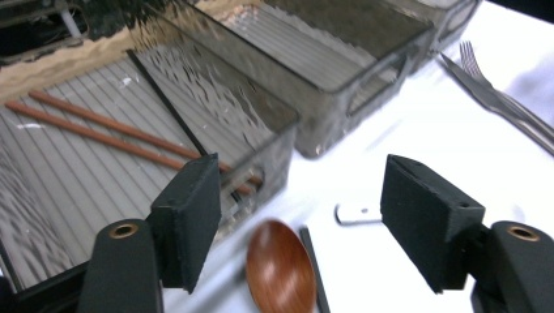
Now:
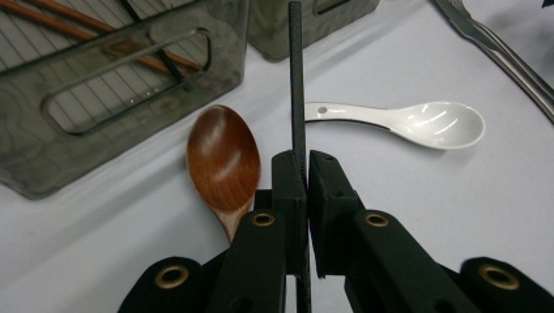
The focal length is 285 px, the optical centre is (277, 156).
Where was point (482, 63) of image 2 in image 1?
[512, 135]
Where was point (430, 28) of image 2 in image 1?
[454, 103]
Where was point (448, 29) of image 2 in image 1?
[472, 102]
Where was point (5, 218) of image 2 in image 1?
out of view
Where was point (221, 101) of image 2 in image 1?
[269, 205]
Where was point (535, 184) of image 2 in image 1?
out of view
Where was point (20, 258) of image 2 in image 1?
out of view
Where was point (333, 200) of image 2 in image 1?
on the gripper
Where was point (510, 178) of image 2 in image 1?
out of view
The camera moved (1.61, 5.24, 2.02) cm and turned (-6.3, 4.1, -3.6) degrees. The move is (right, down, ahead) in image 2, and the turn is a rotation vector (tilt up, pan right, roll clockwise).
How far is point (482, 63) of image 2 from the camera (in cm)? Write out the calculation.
Same point in image 1: (512, 135)
Lens distortion: small
Corrected for the turn = (512, 135) rotated by (6.3, -4.1, 3.6) degrees = (484, 119)
Disparity in y = 119 − 63 = 56 px
Pixels from centre = 119 − 156 = -37 px
Depth = (focal length × move down − pixels from centre × move ahead) ÷ disparity = (285 × 5.24 − (-37) × 2.02) ÷ 56 = (1493.4 − (-74.74)) ÷ 56 = 1568.14 ÷ 56 = 28.0 cm
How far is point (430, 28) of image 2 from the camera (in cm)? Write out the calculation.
Same point in image 1: (454, 103)
Lens distortion: small
Corrected for the turn = (454, 103) rotated by (6.3, -4.1, 3.6) degrees = (435, 83)
Disparity in y = 83 − 28 = 55 px
Pixels from centre = 83 − 156 = -73 px
Depth = (focal length × move down − pixels from centre × move ahead) ÷ disparity = (285 × 5.24 − (-73) × 2.02) ÷ 55 = (1493.4 − (-147.46)) ÷ 55 = 1640.86 ÷ 55 = 29.8 cm
